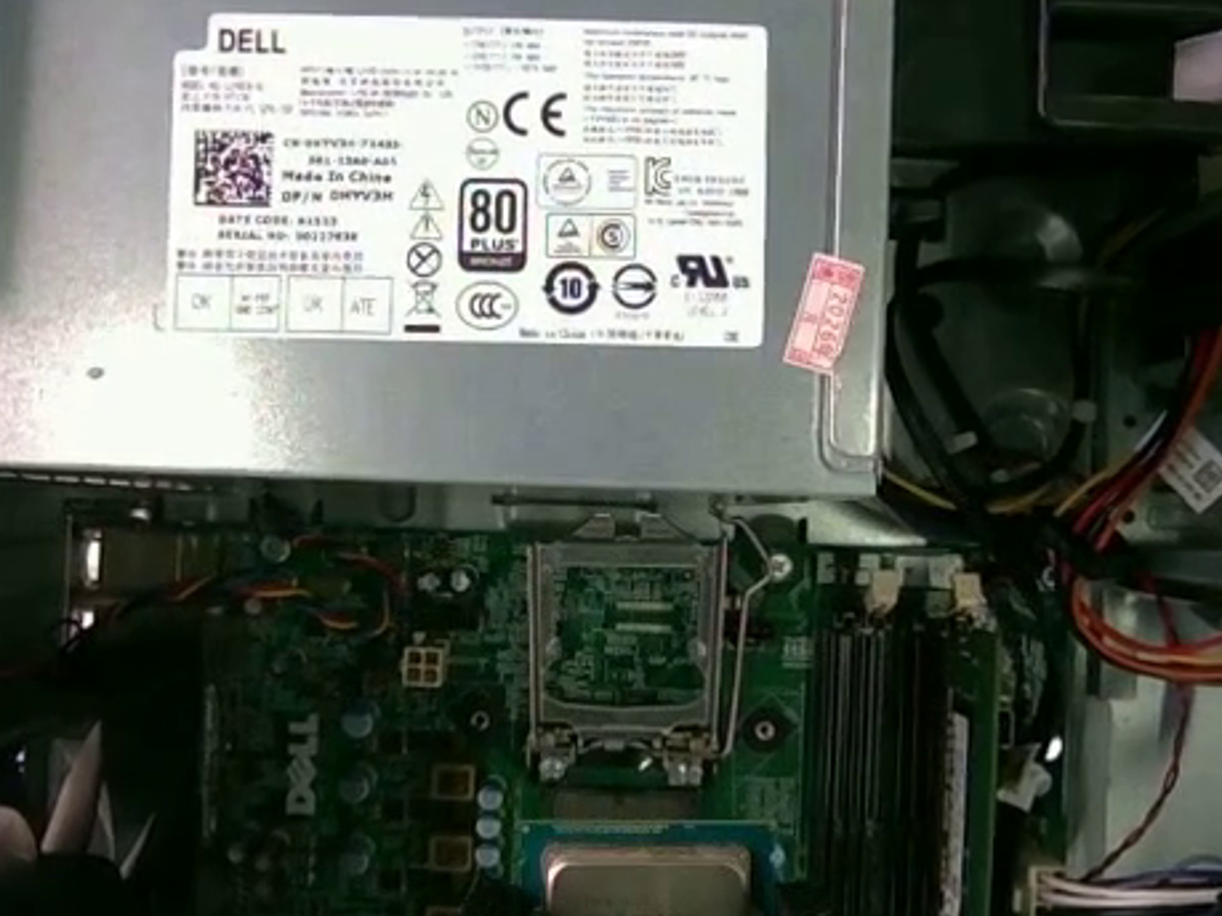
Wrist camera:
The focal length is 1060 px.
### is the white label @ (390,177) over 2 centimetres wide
Yes

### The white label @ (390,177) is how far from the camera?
That's 137 millimetres.

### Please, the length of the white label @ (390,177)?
close to 78 millimetres

